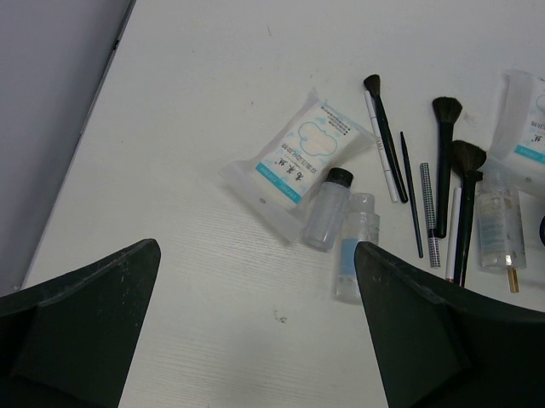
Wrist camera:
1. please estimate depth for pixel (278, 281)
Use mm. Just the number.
375
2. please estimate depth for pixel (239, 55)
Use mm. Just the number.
445
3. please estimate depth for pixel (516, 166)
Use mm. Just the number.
394
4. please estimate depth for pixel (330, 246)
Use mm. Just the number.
376
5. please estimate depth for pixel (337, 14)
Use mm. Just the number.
468
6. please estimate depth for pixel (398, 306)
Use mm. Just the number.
101
